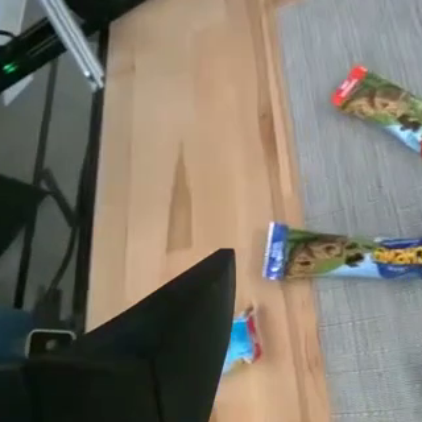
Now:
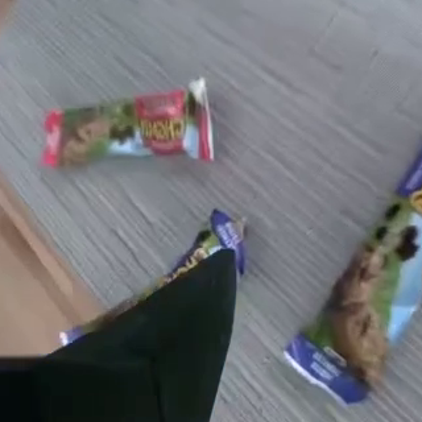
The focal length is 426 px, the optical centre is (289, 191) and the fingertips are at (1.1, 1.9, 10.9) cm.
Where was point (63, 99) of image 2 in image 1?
[370, 60]
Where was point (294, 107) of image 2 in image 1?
out of view
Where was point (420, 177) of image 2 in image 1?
out of view
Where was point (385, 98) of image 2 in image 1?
out of view
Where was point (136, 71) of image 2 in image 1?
out of view
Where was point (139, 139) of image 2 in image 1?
[419, 136]
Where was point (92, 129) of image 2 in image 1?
[389, 106]
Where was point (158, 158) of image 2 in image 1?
[421, 157]
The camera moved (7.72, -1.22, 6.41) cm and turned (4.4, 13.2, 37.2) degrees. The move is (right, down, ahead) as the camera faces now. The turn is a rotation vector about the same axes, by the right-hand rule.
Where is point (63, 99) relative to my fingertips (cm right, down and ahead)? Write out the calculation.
Match in image 1: (370, 60)
Lens distortion: small
Without the rotation = (370, 60) rotated by (-4.4, -13.2, -37.2) degrees = (193, 101)
Disparity in x = 193 - 63 = 130 px
Pixels from centre = 193 - 289 = -96 px
Depth = (focal length · move right - pixels from centre · move ahead) / disparity = (426 · 7.72 - (-96) · 6.41) / 130 = (3288.72 - (-615.36)) / 130 = 3904.08 / 130 = 30.0 cm
Right of the camera = (x - centre x) · depth / focal length = (63 - 289) · 30.0 / 426 = -15.9 cm
Down from the camera = (y - centre y) · depth / focal length = (99 - 191) · 30.0 / 426 = -6.5 cm
Offset = (right, down, depth) - fingertips = (-15.9, -6.5, 30.0) - (1.1, 1.9, 10.9) = (-17.0, -8.4, 19.1) cm
Between the fingers? no
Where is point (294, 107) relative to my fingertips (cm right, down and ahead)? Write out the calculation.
Match in image 1: out of view, so can't triangulate
Depth ≈ 22.1 cm
Right of the camera = (x - centre x) · depth / focal length = (294 - 289) · 22.1 / 426 = 0.3 cm
Down from the camera = (y - centre y) · depth / focal length = (107 - 191) · 22.1 / 426 = -4.4 cm
Offset = (right, down, depth) - fingertips = (0.3, -4.4, 22.1) - (1.1, 1.9, 10.9) = (-0.8, -6.3, 11.2) cm
Between the fingers? no
